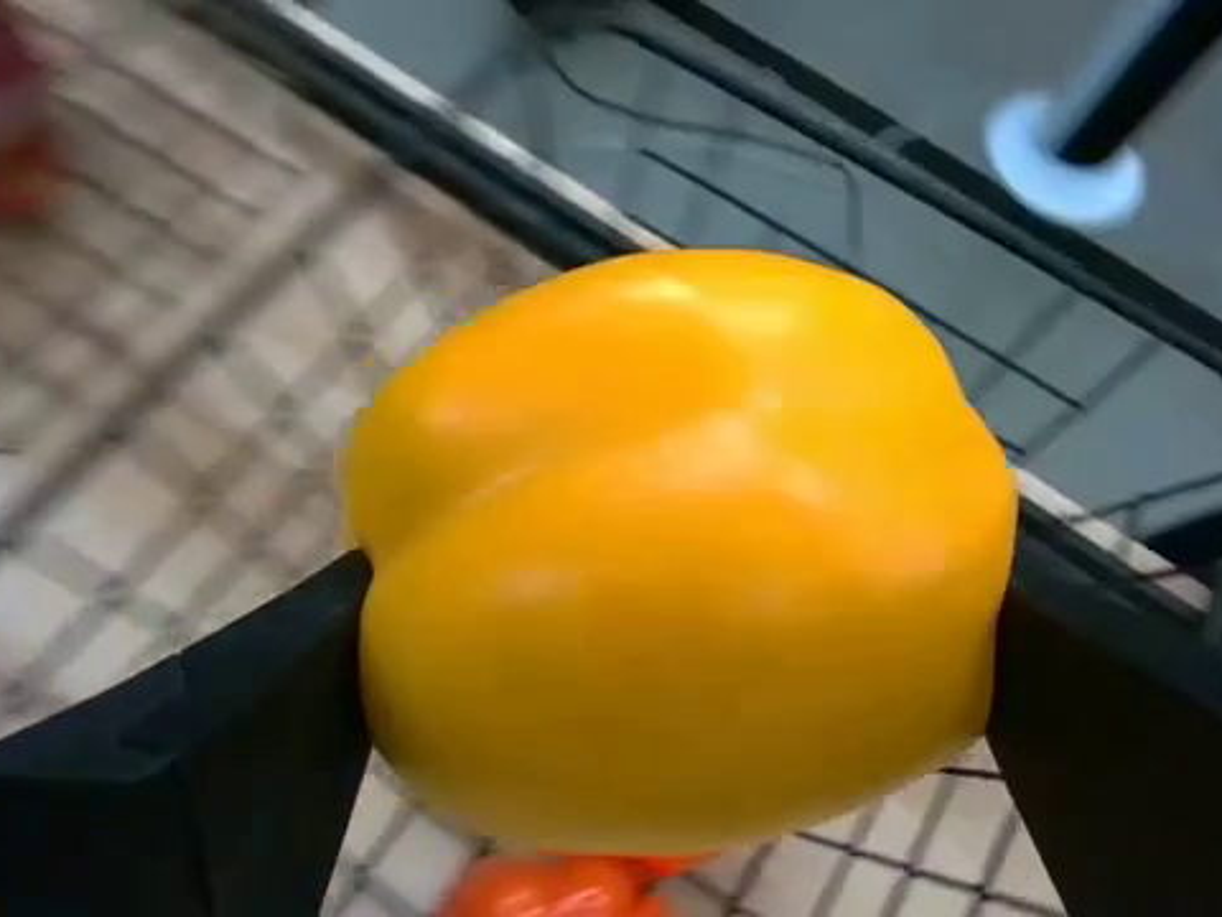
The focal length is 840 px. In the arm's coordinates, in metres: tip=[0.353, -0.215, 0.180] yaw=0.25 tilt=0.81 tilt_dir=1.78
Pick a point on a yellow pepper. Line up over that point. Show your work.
Yellow pepper: pixel (683, 548)
Going straight down, the gripper lands at: (697, 594)
Gap right in the picture ≈ -0.006 m
Gap up in the picture ≈ -0.005 m (as if seen from straight overhead; perspective puts the point's pixel above the landing spot)
Picture right, in the arm's axes = (cos(yaw), sin(yaw)) = (cos(0.25), sin(0.25)) = (0.969, 0.247)
Picture up, in the arm's axes = (-sin(yaw), cos(yaw)) = (-0.247, 0.969)
Move = gap right * picture right + gap up * picture up = -0.006 * (0.969, 0.247) + (-0.005) * (-0.247, 0.969) = (-0.005, -0.006) m
New position = tip + move = (0.353, -0.215) + (-0.005, -0.006) = (0.348, -0.221) m
Length of the move = sqrt((-0.005)^2 + (-0.006)^2) = 0.008 m
Lined up already (within 0.02 m)? 0.008 < 0.02, so yes
